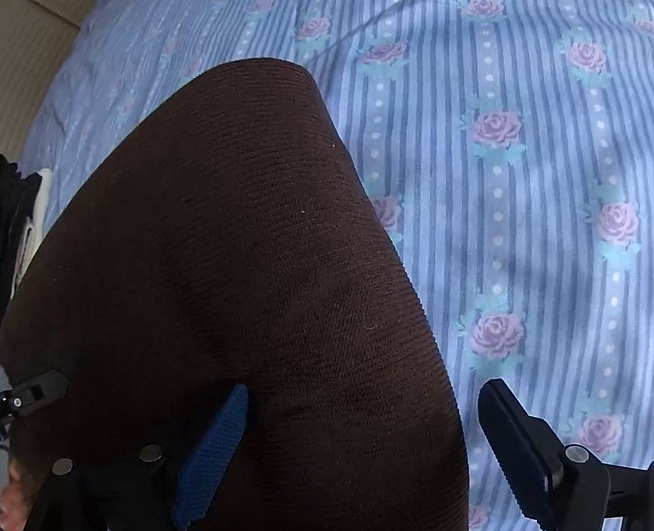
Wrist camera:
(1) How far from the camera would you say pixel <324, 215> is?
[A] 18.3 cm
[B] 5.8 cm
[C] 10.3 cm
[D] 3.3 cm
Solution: C
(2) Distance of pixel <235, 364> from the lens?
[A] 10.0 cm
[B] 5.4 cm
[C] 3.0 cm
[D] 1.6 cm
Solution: A
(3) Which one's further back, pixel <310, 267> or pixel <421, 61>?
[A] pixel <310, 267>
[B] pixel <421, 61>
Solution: B
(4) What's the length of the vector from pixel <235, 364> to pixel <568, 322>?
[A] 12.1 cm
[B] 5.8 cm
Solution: A
